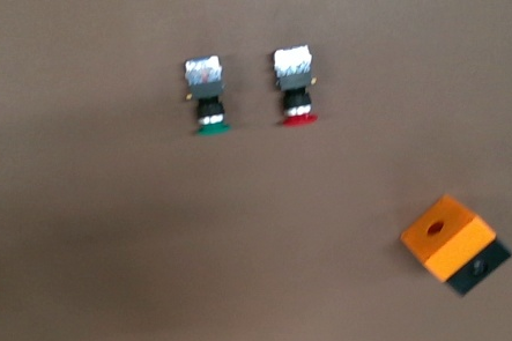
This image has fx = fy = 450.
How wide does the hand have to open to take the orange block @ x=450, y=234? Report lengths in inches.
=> My estimate is 2.9 in.
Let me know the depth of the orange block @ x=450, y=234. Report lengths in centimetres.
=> Around 46.9 cm.
